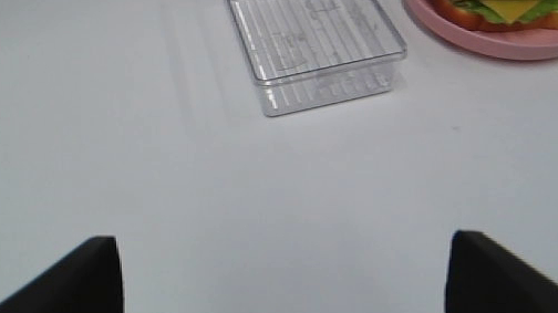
<question>How far forward of the tool tip is the plate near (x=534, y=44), along the tool axis?</question>
<answer>Close to 379 mm.</answer>
<question>I need to line up with the plate. How far sideways?</question>
<answer>Just about 229 mm right.</answer>
